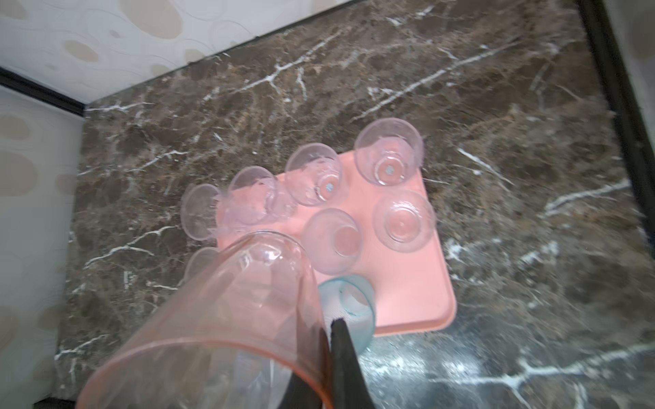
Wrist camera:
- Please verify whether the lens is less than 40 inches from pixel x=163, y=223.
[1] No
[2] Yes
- [2]
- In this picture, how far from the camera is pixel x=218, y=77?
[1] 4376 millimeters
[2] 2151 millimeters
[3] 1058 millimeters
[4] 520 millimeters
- [4]
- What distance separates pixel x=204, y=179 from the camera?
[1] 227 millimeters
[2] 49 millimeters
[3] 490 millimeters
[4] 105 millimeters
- [3]
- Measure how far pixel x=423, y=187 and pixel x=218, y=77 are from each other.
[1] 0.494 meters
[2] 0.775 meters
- [1]
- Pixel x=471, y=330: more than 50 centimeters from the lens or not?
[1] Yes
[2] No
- [2]
